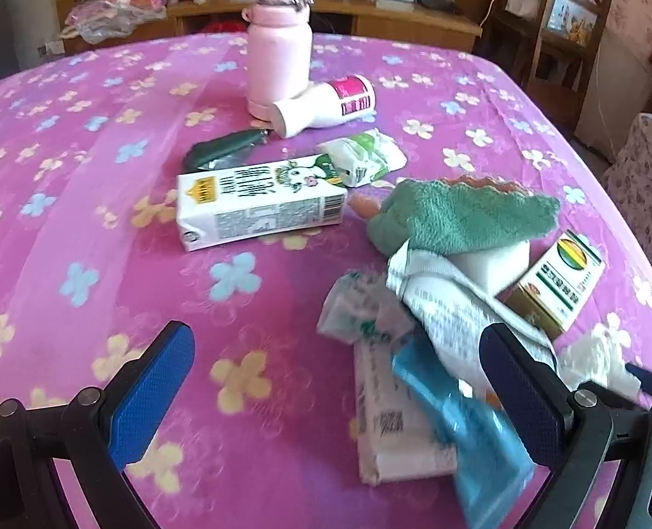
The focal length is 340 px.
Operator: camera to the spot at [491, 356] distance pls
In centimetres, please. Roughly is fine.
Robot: 10 centimetres
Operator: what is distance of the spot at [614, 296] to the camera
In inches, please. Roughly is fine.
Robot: 9 inches
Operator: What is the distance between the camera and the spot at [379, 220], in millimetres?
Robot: 229 millimetres
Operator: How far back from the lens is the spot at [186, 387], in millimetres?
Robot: 178 millimetres
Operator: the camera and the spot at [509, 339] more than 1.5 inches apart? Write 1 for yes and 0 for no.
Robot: 1
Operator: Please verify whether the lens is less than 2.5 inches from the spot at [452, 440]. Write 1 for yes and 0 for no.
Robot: 0
